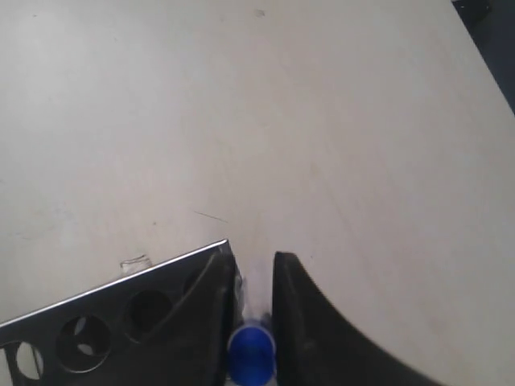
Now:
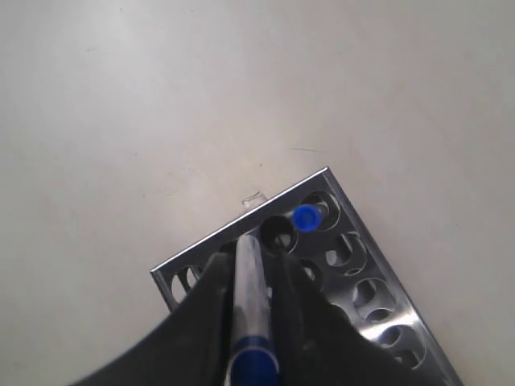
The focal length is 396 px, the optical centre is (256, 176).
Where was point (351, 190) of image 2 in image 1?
[248, 270]
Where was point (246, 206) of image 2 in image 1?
[124, 270]
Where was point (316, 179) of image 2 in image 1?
[211, 252]
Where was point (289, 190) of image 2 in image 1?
[178, 259]
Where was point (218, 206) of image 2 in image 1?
[89, 263]
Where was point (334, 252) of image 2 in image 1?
hidden
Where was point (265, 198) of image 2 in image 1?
[151, 263]
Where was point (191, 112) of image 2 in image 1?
[86, 148]
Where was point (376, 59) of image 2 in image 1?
[295, 140]
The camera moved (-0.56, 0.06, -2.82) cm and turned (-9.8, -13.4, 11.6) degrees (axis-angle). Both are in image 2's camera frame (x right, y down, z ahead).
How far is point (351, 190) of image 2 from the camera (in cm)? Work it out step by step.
In image 1: (248, 270)
Lens distortion: small
Without the rotation = (248, 270) rotated by (9.8, 13.4, -11.6) degrees = (353, 193)
Parallax in y = 193 − 190 = 3 px, too small to triangulate
Estimated depth ≈ 29.4 cm
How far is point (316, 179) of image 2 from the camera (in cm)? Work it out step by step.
In image 1: (211, 252)
Lens distortion: small
Without the rotation = (211, 252) rotated by (9.8, 13.4, -11.6) degrees = (313, 182)
Parallax in x = 313 − 316 = -3 px, too small to triangulate
Estimated depth ≈ 21.0 cm
